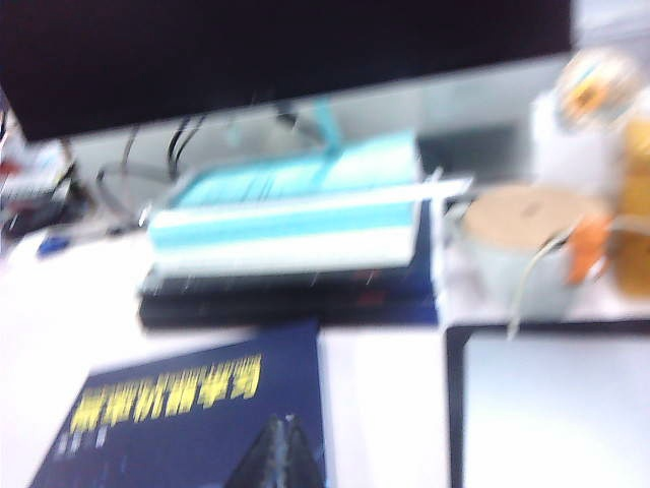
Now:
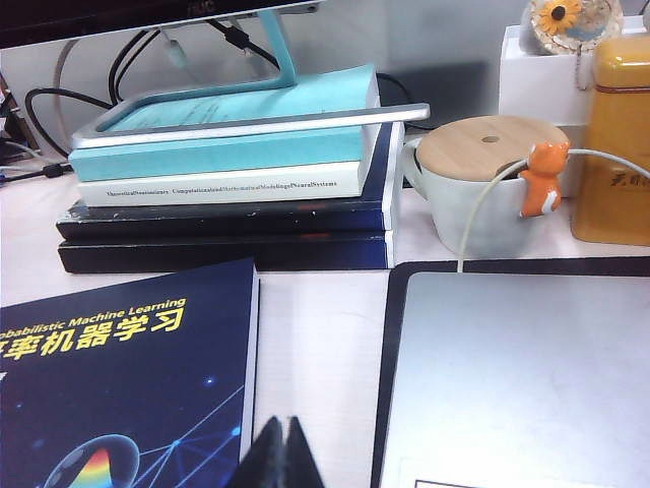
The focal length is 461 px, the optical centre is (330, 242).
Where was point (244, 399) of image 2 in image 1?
[325, 463]
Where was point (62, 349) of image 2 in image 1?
[152, 415]
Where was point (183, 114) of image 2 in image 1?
[243, 187]
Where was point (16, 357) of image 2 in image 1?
[112, 424]
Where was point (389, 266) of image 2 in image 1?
[442, 325]
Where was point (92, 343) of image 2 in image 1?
[179, 409]
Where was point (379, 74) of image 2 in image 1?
[418, 142]
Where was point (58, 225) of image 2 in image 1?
[136, 294]
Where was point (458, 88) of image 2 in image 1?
[491, 147]
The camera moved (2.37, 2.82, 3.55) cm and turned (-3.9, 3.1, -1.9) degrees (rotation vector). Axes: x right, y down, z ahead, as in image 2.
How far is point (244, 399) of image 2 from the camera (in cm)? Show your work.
In image 1: (325, 463)
Lens distortion: small
Without the rotation = (325, 463) rotated by (3.9, -3.1, 1.9) degrees = (294, 425)
Parallax in x = 294 - 244 = 50 px
Pixels from centre = 294 - 330 = -36 px
Depth = (focal length * move right - pixels from centre * move ahead) / parallax = (461 * 2.37 - (-36) * 3.55) / 50 = (1092.57 - (-127.8)) / 50 = 1220.37 / 50 = 24.4 cm
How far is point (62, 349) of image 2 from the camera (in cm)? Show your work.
In image 1: (152, 415)
Lens distortion: small
Without the rotation = (152, 415) rotated by (3.9, -3.1, 1.9) degrees = (122, 377)
Parallax in x = 122 - 62 = 60 px
Pixels from centre = 122 - 330 = -208 px
Depth = (focal length * move right - pixels from centre * move ahead) / parallax = (461 * 2.37 - (-208) * 3.55) / 60 = (1092.57 - (-738.4)) / 60 = 1830.97 / 60 = 30.5 cm
